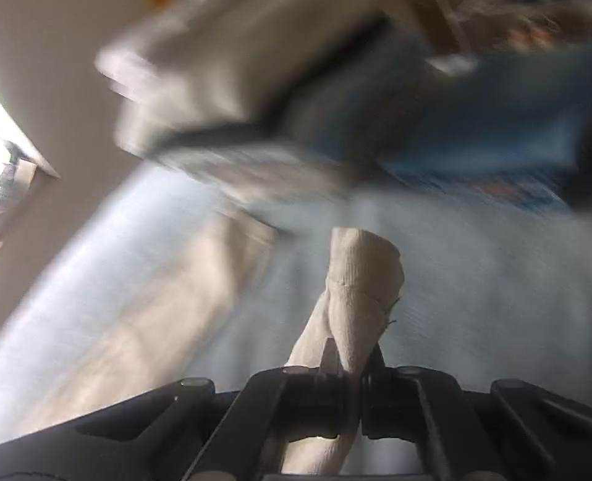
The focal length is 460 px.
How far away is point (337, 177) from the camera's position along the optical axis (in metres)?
0.49

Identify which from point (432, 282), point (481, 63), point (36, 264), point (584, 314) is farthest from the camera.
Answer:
point (36, 264)

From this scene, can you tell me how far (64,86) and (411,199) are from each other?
6.092 feet

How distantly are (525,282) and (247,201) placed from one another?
1.424 ft

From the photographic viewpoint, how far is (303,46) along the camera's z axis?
44.0cm

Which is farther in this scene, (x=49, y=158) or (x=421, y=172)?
(x=49, y=158)

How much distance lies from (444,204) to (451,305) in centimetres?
11.2

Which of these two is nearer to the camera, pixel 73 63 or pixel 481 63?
pixel 481 63

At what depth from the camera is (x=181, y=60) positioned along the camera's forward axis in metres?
0.46

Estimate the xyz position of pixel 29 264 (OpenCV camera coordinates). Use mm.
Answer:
(-1127, 77, 1703)

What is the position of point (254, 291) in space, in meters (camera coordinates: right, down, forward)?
(-0.043, 0.053, 0.478)

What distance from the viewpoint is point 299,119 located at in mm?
446

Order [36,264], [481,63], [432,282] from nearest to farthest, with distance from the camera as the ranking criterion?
[432,282], [481,63], [36,264]

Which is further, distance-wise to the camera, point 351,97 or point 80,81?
point 80,81

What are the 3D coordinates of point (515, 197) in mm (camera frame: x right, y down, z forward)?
(161, -34, 313)

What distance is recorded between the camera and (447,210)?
14.08 inches

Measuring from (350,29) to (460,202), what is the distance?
0.769ft

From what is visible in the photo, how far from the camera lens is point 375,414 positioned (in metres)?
0.09

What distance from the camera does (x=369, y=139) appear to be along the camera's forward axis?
0.48 meters

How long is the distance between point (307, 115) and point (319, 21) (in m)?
0.11

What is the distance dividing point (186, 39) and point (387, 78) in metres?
0.22

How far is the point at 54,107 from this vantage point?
173.2 centimetres

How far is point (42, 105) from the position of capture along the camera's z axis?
5.613ft
